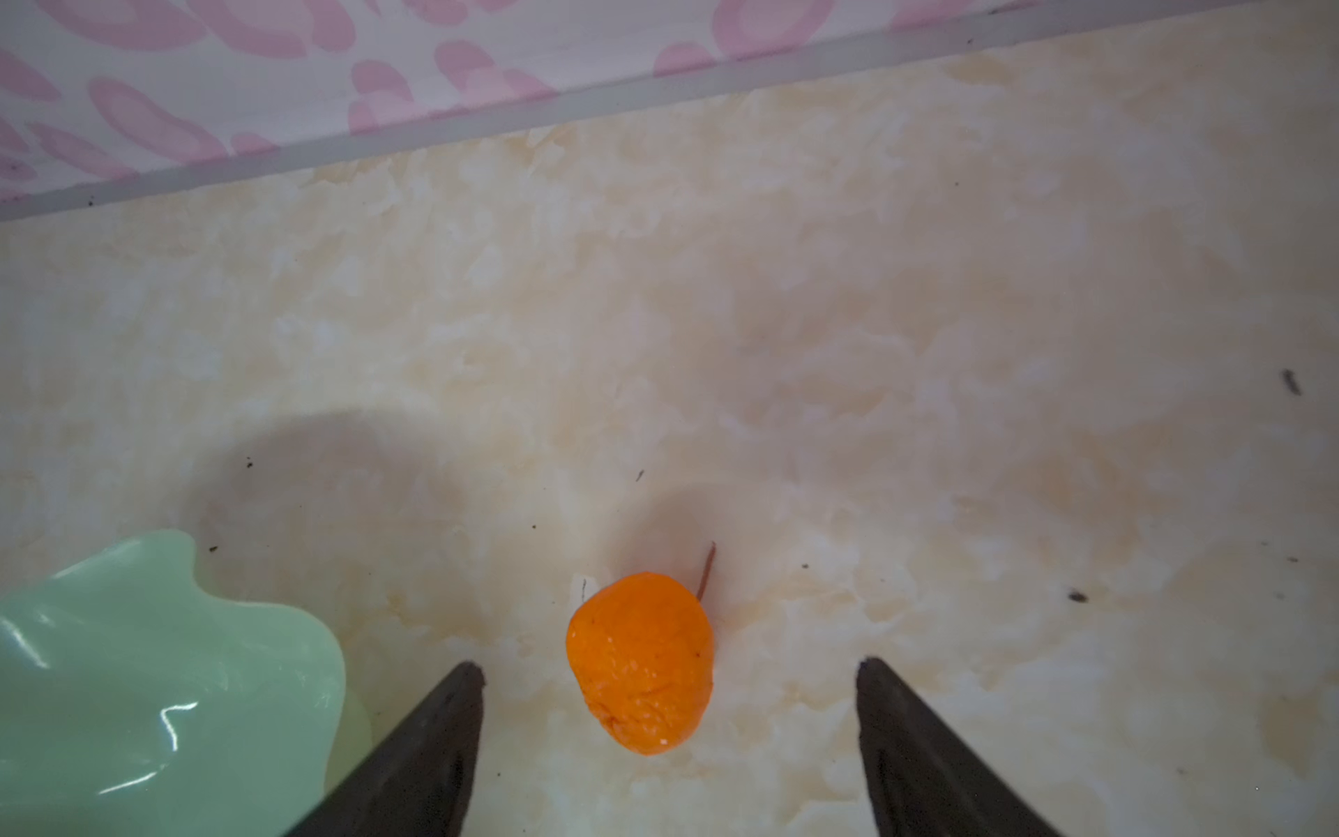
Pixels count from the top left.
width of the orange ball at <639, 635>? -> about 4.4 cm
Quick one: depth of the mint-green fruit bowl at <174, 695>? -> about 19.8 cm
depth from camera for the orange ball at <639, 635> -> about 14.3 cm
